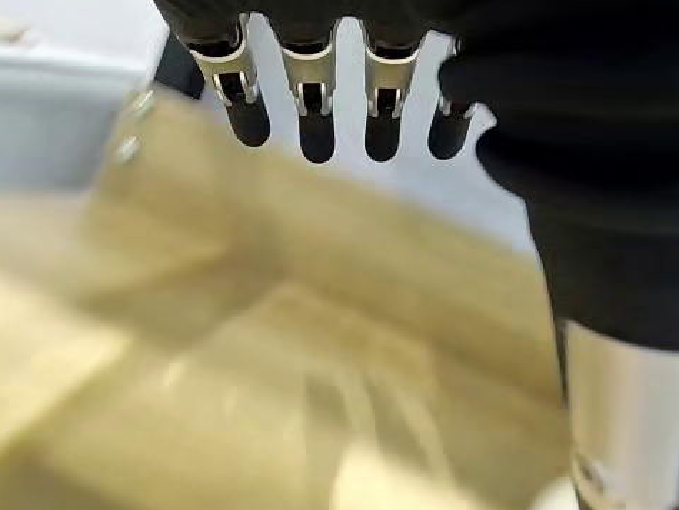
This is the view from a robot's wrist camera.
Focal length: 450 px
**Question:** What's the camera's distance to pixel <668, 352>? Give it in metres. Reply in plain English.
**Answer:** In camera coordinates, pixel <668, 352> has a depth of 0.072 m.

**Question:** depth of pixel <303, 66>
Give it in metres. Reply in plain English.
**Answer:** Pixel <303, 66> sits 0.145 m from the camera.

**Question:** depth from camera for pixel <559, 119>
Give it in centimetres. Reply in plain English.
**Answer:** Seen from the camera, pixel <559, 119> lies at a depth of 6.1 cm.

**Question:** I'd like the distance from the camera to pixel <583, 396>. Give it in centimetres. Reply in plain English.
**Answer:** The distance between the lens and pixel <583, 396> is 8.7 cm.

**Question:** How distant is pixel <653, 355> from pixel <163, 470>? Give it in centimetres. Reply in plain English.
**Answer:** Pixel <163, 470> and pixel <653, 355> are 15.9 cm apart.

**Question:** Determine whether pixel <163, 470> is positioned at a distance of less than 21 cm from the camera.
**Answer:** yep

